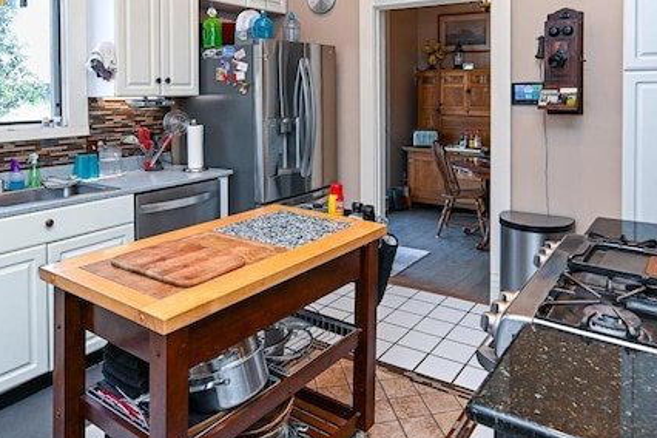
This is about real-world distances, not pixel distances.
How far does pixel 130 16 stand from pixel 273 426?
2543 mm

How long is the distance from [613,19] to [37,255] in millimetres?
3263

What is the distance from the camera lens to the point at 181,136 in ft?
12.6

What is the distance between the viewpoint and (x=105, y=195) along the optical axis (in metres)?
2.82

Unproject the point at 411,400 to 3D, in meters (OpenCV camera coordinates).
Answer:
(0.37, 0.81, 2.54)

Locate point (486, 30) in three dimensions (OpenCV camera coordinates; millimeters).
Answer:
(1905, -2278, 6499)

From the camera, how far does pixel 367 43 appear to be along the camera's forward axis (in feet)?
13.2

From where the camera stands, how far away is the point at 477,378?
272cm

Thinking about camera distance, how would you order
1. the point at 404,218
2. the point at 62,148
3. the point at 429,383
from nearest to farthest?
the point at 429,383 < the point at 62,148 < the point at 404,218

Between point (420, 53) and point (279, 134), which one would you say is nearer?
point (279, 134)

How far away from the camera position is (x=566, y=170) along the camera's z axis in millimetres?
3377

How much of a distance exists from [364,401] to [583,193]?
2.01 m

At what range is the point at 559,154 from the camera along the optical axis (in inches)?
133

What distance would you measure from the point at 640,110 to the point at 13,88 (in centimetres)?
333

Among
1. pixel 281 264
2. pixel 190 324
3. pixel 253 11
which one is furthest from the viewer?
pixel 253 11

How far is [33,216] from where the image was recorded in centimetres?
248

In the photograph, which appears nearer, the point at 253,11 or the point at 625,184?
the point at 625,184

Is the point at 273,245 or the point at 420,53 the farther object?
the point at 420,53

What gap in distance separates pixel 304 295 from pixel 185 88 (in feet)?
7.69

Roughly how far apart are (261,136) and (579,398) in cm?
297

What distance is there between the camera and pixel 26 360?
8.36 ft

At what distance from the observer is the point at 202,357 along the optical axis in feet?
4.75

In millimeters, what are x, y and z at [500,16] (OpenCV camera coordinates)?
(1105, -1304, 3459)
